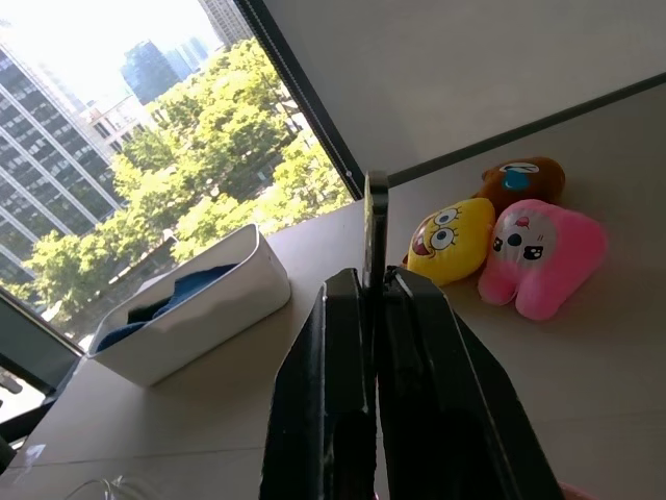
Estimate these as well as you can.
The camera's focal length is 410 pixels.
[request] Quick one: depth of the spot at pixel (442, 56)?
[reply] Maybe 64.5 cm.
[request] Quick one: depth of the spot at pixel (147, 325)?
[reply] Maybe 49.3 cm.
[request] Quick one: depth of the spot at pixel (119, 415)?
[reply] Maybe 55.2 cm.
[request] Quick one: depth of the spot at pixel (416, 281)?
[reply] Maybe 8.5 cm.
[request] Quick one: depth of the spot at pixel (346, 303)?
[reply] Maybe 7.7 cm.
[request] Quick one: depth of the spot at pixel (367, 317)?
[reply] Maybe 8.0 cm.
